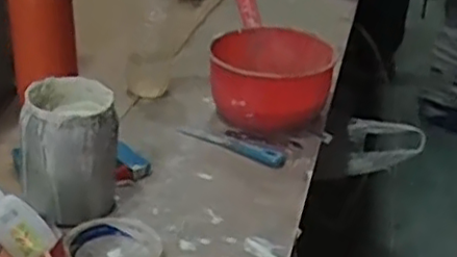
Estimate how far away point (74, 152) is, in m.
0.65
